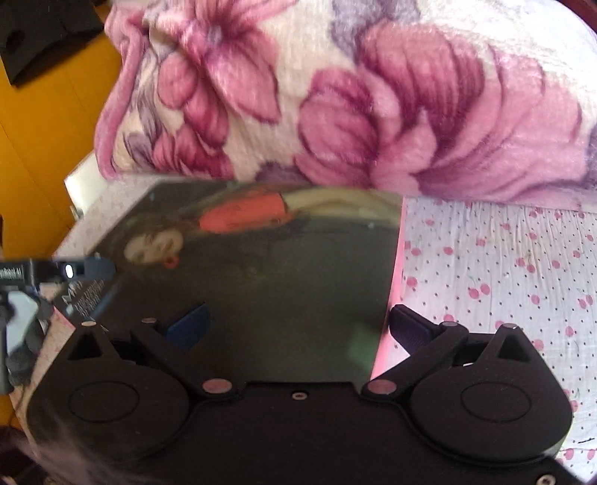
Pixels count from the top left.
> Checking: how far is the surface at column 237, row 127 from the surface at column 389, row 94 (millimeters)?
roughly 237 mm
> Looking at this photo, would you say the surface at column 305, row 40 is nearer to the camera than the surface at column 402, row 78?
no
> i need the depth for the surface at column 203, row 157
Measure in millimeters.
roughly 491 mm
> Distance of the surface at column 401, row 153 from camera < 500 mm?
yes
> Tell me the distance between the camera and the surface at column 389, row 94. Measure in millimeters.
roughly 262 mm
